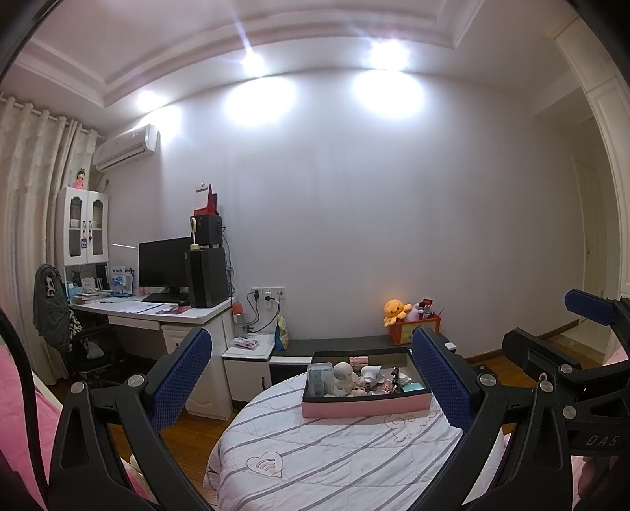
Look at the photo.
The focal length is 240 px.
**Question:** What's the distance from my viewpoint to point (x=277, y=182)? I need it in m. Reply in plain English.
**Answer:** From where the picture was taken, point (x=277, y=182) is about 1.63 m away.

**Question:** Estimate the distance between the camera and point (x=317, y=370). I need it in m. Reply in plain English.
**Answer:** The depth of point (x=317, y=370) is 0.49 m.

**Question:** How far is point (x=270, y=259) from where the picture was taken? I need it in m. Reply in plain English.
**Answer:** The camera sees point (x=270, y=259) at a depth of 1.64 m.

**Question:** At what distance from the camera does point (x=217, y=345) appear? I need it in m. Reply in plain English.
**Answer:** The image puts point (x=217, y=345) at a depth of 1.29 m.

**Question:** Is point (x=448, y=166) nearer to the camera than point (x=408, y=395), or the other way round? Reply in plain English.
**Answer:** Weighing point (x=408, y=395) against point (x=448, y=166) for camera distance, the nearer is point (x=408, y=395).

